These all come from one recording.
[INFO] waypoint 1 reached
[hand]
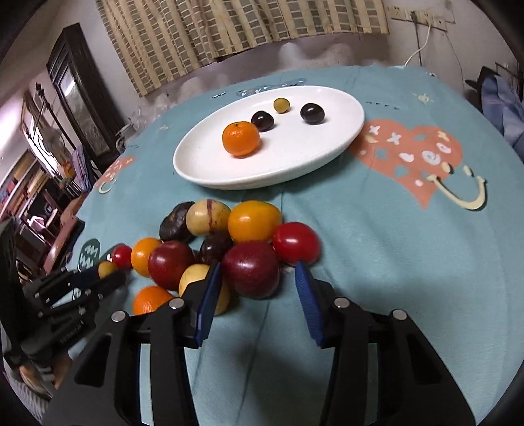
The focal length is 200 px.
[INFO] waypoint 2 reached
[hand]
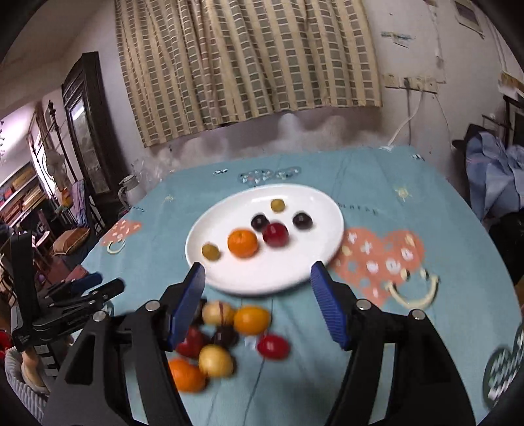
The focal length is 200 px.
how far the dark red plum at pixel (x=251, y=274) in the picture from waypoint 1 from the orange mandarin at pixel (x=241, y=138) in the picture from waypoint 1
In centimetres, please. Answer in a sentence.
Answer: The Euclidean distance from the dark red plum at pixel (x=251, y=274) in the picture from waypoint 1 to the orange mandarin at pixel (x=241, y=138) in the picture from waypoint 1 measures 16.4 centimeters.
